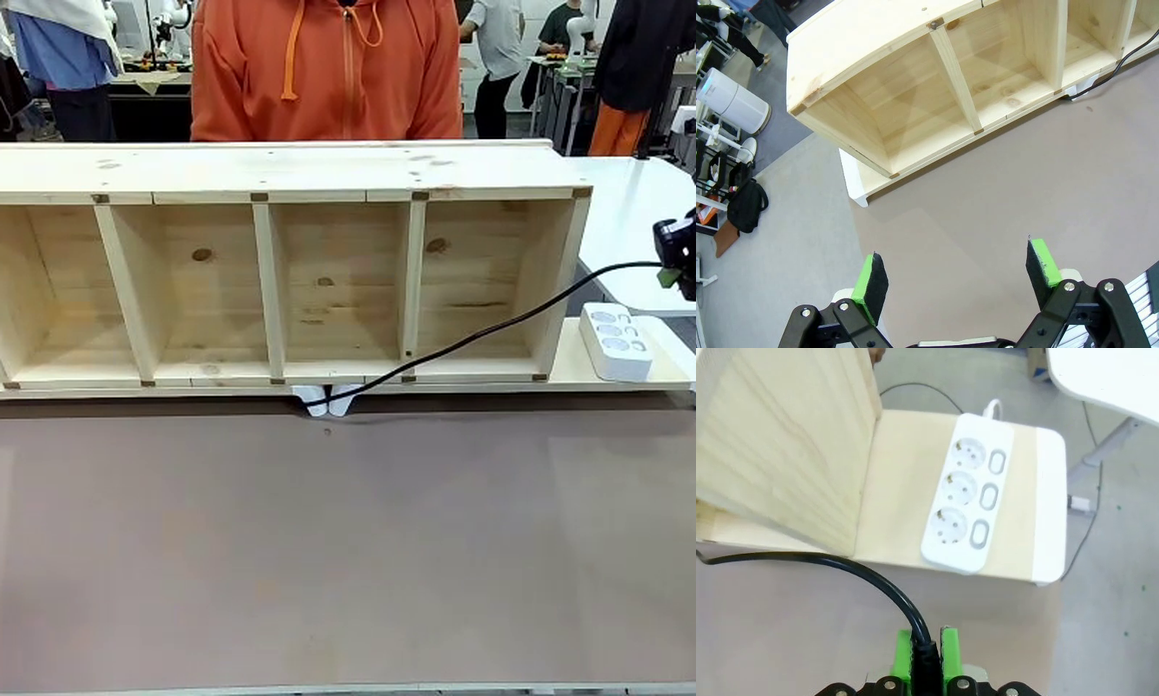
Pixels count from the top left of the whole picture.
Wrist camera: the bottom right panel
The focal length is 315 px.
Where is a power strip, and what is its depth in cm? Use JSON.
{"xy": [968, 505], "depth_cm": 32.0}
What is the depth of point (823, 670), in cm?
39.7
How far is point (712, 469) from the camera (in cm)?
10.2
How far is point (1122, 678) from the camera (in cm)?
122.5
